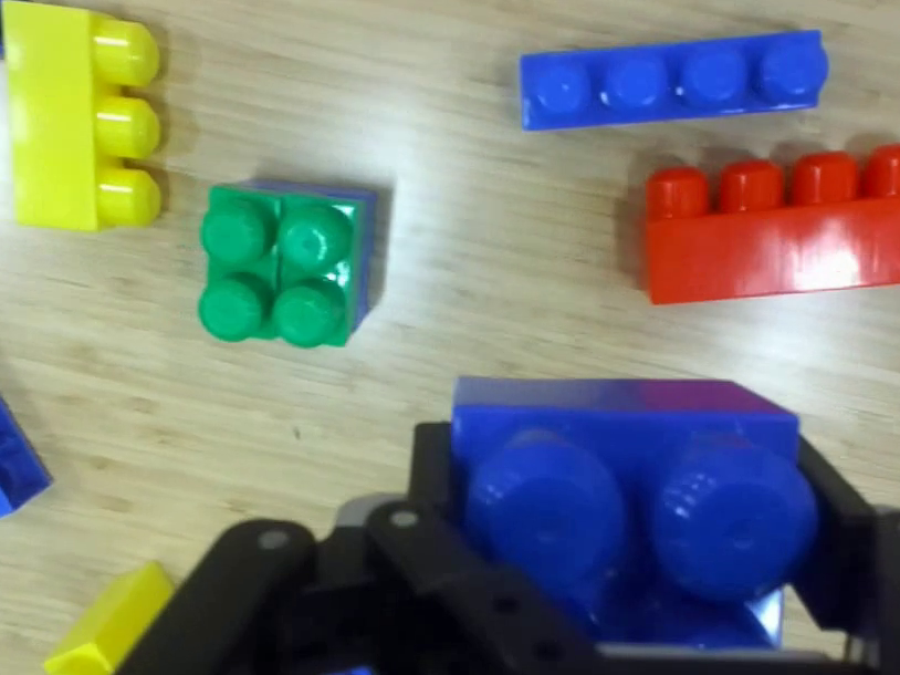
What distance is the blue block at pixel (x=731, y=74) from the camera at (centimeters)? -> I'd estimate 33.3 centimeters.
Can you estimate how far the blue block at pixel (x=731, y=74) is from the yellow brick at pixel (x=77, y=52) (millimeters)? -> I get 280 millimeters.
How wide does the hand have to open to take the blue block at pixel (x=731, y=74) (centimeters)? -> Probably around 3.1 centimeters.
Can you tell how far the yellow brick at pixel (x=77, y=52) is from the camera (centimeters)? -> Around 35.5 centimeters.
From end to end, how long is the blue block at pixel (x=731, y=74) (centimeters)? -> My estimate is 12.5 centimeters.
